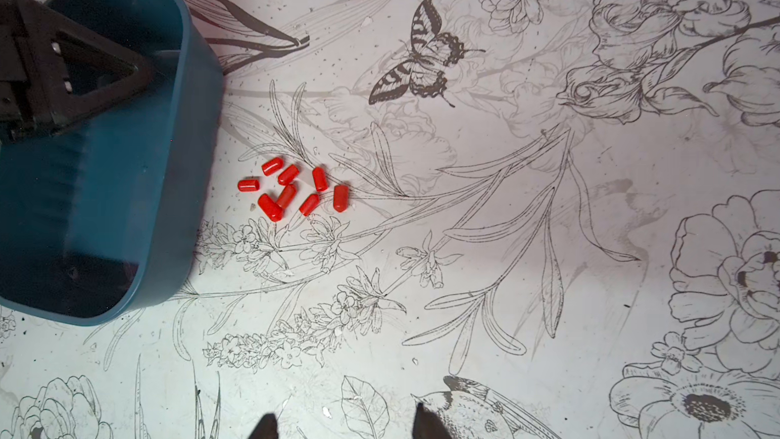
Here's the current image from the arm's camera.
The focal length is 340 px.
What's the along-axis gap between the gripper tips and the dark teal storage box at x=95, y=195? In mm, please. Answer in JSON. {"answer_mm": 248}
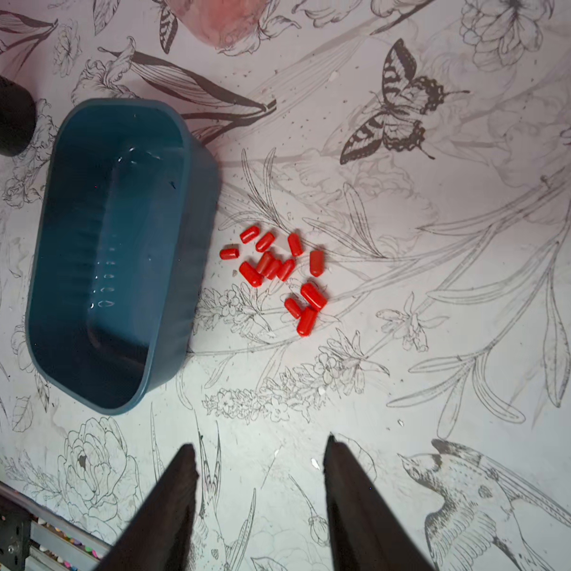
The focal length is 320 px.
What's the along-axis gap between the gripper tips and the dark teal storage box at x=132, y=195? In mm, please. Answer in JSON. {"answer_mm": 288}
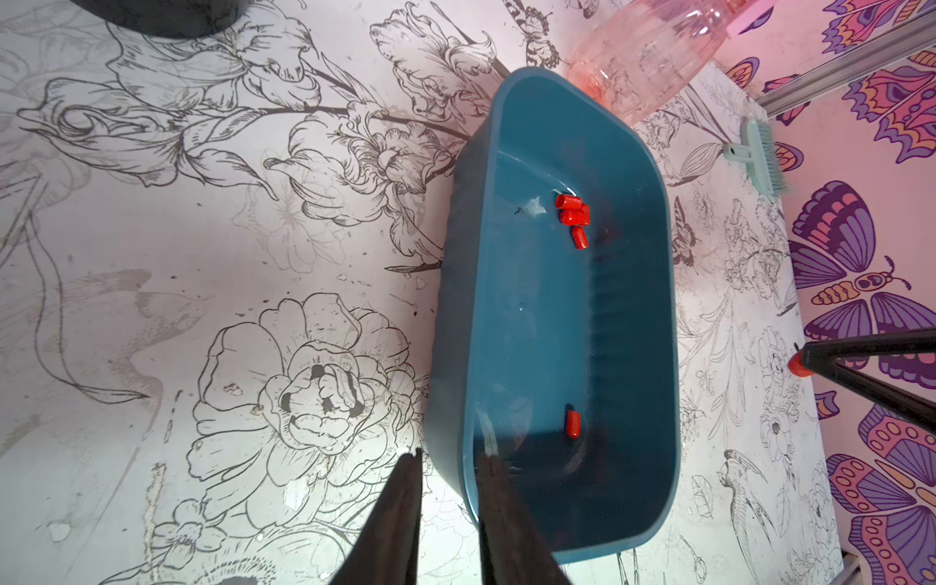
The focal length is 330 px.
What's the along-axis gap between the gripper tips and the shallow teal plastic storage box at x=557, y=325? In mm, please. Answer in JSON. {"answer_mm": 152}
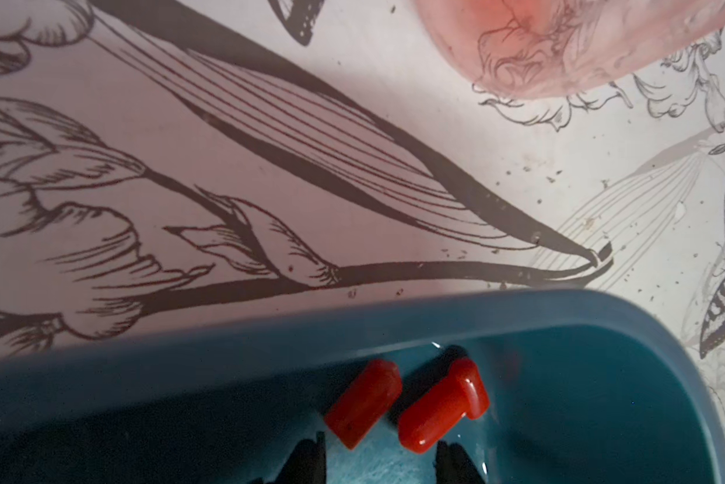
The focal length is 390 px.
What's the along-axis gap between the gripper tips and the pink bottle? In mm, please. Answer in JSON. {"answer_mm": 90}
